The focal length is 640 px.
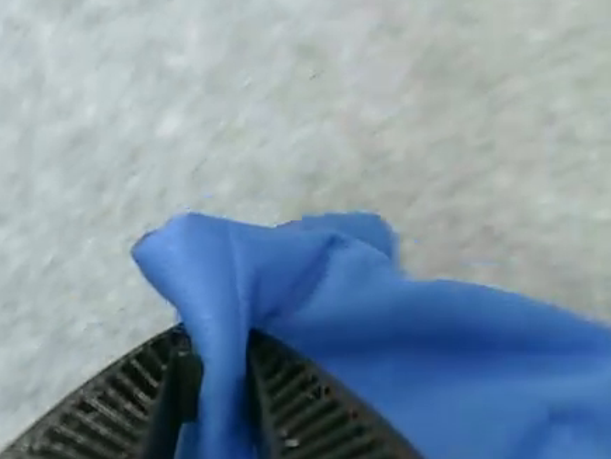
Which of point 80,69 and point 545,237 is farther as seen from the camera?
point 545,237

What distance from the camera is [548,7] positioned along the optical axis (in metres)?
0.337

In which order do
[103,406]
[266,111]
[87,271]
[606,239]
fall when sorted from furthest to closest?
[606,239], [266,111], [87,271], [103,406]

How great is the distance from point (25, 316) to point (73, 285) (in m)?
0.021

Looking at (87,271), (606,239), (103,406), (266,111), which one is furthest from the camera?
(606,239)

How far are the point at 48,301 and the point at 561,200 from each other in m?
0.235

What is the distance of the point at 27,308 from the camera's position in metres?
0.238

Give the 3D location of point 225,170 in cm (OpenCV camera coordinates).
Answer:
(-3.4, -2.5, 27.2)

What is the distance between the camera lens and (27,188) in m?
0.247

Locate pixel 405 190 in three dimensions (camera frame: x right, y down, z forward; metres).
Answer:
(0.045, -0.018, 0.294)

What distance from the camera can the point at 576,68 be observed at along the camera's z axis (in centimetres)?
33.4

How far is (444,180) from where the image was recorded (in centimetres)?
30.1

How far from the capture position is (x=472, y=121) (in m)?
0.311

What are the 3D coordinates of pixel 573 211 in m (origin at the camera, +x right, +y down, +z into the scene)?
(0.125, -0.009, 0.315)

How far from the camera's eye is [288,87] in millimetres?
288

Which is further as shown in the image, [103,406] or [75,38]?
[75,38]

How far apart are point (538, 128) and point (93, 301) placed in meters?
0.222

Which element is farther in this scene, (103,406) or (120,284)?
(120,284)

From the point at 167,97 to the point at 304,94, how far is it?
6.2 centimetres

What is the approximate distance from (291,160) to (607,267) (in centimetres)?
15.6

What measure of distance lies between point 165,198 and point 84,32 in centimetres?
8.1

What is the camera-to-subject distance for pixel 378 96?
0.300 metres

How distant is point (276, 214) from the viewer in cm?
27.5
